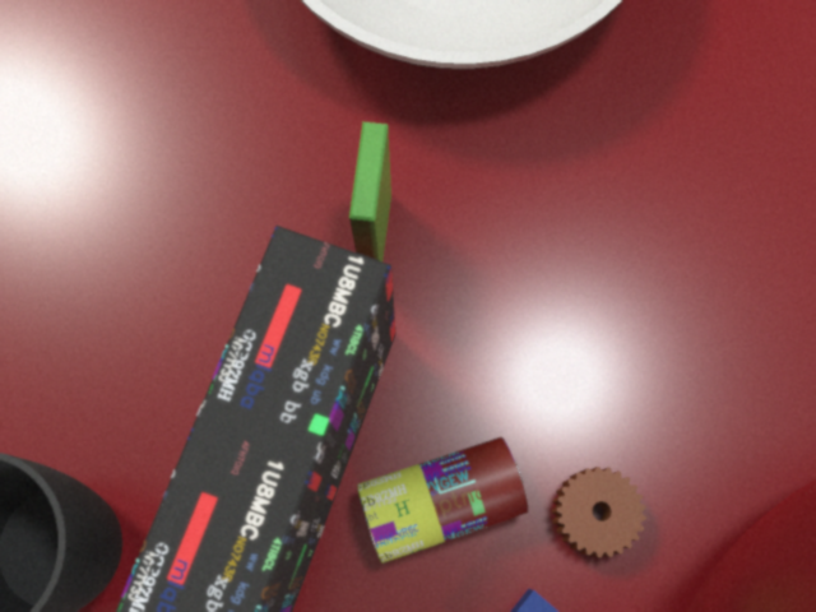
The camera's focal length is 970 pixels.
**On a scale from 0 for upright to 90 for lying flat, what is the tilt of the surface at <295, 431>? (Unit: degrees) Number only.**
90

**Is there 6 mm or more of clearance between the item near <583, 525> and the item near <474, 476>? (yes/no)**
Yes.

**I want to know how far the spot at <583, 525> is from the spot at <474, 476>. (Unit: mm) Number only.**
40

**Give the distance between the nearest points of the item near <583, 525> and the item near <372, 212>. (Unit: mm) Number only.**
95

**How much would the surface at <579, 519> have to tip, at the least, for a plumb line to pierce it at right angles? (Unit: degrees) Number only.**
0

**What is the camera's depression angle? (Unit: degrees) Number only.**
76

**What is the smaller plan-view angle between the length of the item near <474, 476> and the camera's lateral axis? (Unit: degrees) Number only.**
18

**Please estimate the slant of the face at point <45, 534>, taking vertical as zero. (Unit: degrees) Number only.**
90

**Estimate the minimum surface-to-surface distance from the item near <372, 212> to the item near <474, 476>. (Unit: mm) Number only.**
68

